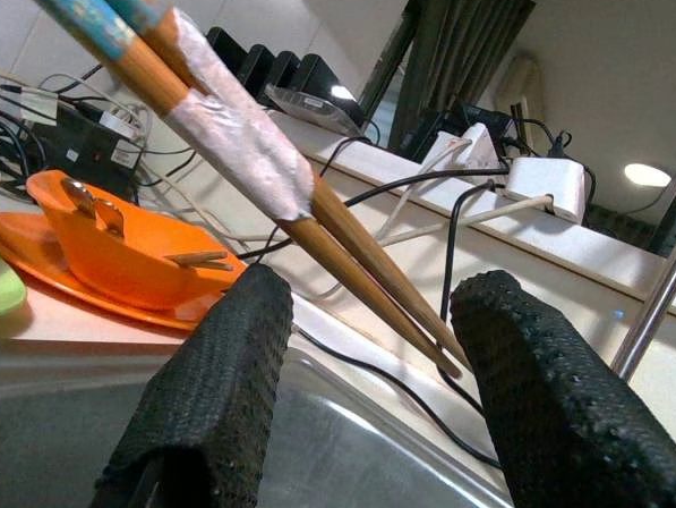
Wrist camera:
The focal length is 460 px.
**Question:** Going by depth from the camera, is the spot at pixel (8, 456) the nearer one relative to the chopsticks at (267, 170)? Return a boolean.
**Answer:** false

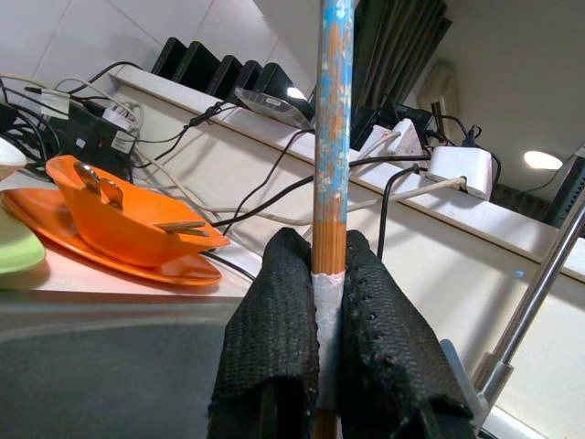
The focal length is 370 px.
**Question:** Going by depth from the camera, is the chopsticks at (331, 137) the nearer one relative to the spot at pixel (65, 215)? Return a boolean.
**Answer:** true

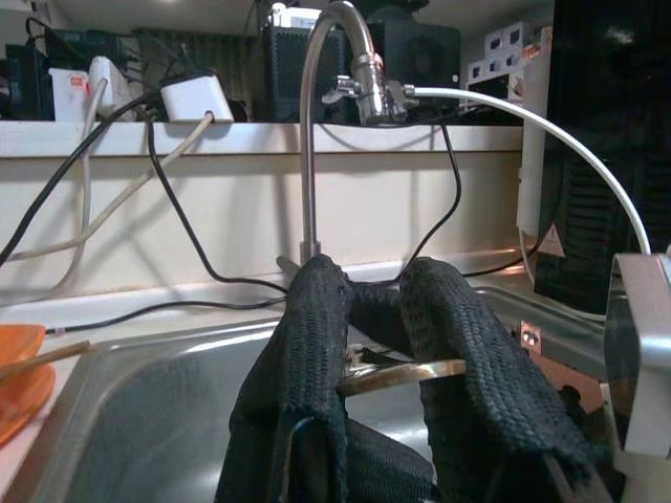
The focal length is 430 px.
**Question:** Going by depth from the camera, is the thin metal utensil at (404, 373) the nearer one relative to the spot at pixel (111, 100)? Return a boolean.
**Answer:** true

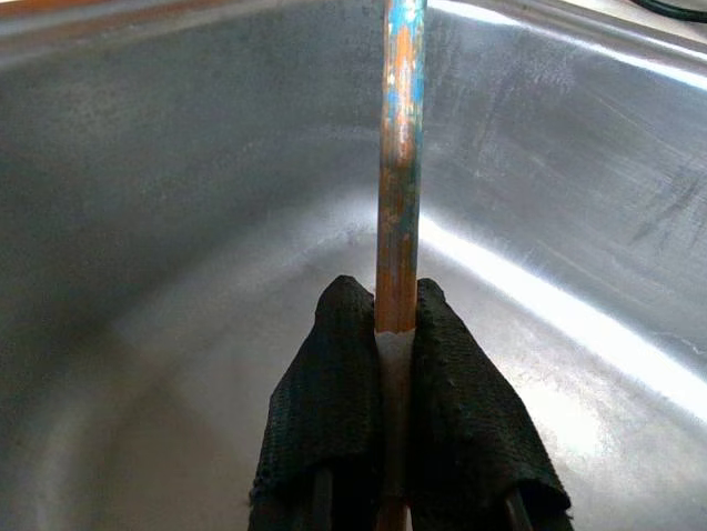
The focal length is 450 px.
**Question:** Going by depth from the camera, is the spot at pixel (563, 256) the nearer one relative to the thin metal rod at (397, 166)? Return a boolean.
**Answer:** false

